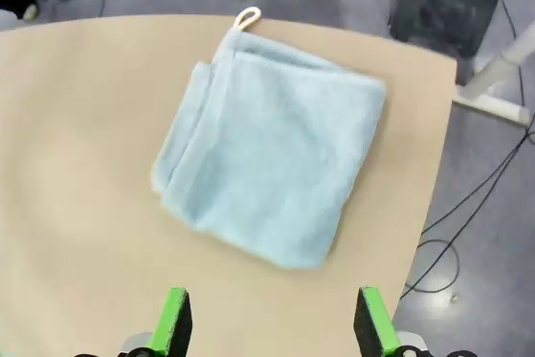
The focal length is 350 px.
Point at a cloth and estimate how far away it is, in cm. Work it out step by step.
Pixel: (258, 162)
Opposite edges: (228, 242), (302, 51)
Size in the image = √((302 − 228)² + (242 − 51)²) = 205 px
Real size ≈ 19.3 cm
Distance from the camera = focal length × real size ÷ size in the image = 350 × 19.3 ÷ 205 = 33.0 cm
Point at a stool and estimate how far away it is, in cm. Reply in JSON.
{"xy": [448, 10], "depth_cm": 77.4}
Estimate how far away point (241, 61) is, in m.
0.306
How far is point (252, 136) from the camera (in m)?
0.308
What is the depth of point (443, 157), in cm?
106.8
